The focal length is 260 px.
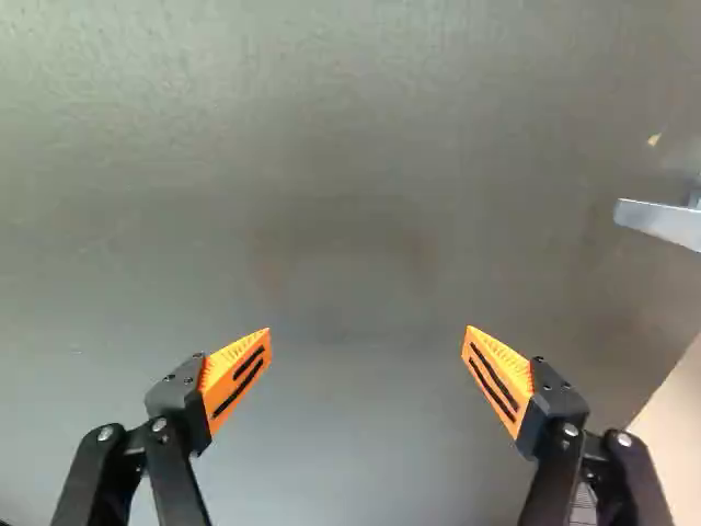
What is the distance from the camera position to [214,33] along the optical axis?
0.174 m

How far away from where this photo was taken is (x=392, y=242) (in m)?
0.261

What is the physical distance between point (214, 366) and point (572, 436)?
6.38 inches

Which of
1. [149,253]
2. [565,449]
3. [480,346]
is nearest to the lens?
[565,449]

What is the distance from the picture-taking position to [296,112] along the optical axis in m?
0.210

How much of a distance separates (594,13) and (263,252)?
384 mm

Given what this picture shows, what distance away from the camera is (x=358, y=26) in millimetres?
195

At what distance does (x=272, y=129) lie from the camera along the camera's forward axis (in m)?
0.211

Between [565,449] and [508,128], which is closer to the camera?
[565,449]

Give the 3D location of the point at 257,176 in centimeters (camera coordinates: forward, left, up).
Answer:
(22.3, 8.6, 8.2)

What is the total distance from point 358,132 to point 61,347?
345mm

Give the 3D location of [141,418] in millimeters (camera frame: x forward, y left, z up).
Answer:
(308, 260, -173)

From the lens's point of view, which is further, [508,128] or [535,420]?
[508,128]

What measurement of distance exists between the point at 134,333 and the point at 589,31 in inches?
20.97

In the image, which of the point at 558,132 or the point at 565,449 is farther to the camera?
the point at 558,132

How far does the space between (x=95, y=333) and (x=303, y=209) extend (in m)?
0.233

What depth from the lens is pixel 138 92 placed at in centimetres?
17.2

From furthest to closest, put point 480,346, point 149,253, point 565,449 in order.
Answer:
point 149,253
point 480,346
point 565,449

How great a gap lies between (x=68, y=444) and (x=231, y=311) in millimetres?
277

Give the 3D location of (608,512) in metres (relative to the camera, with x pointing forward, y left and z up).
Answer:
(0.090, -0.091, -0.087)

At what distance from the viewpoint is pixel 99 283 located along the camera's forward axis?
22.7 centimetres

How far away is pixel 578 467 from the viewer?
0.089 metres

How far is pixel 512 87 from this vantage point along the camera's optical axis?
246 mm
